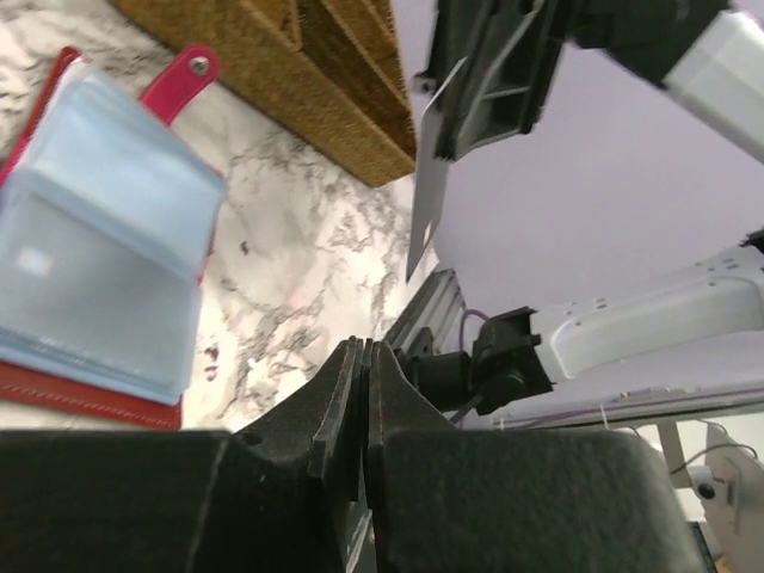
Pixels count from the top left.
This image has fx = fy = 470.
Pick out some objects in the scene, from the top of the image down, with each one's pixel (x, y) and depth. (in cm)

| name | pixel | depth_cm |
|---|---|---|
| red card wallet | [196, 67] | 26.0 |
| brown wooden organizer | [328, 72] | 45.5 |

